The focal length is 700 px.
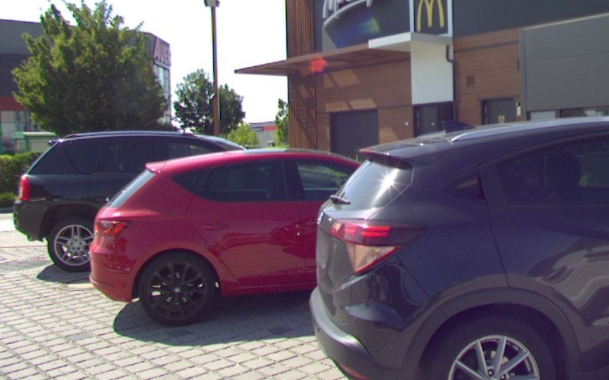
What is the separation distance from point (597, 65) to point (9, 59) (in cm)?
5512

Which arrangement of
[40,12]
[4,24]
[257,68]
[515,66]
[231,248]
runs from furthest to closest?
[4,24] → [40,12] → [257,68] → [515,66] → [231,248]

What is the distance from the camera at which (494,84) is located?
57.0 ft

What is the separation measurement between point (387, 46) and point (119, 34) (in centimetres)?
1267

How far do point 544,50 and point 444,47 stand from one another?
4.19 m

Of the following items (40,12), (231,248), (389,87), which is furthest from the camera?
(40,12)

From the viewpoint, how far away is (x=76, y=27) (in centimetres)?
2612

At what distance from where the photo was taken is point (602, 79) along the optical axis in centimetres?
1375

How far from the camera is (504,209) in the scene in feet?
10.6

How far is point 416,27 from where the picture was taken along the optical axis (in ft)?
64.0

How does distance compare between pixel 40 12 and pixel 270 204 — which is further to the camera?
pixel 40 12

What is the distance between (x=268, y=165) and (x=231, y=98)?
70407mm

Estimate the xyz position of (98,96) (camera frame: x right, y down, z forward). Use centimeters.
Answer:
(-676, -304, 2413)

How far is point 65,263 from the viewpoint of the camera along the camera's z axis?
9070 mm

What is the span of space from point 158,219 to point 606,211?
384cm

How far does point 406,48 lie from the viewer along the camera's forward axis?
18.5 meters

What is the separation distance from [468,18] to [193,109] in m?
46.1

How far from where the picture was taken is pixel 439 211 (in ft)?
10.9

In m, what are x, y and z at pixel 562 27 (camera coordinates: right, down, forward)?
(5.53, -3.38, 14.43)

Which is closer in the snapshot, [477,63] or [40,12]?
[477,63]

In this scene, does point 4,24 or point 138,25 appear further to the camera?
point 4,24

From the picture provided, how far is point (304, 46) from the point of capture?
23805 millimetres

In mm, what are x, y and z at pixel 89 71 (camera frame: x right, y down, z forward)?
(-7254, -3974, 24829)
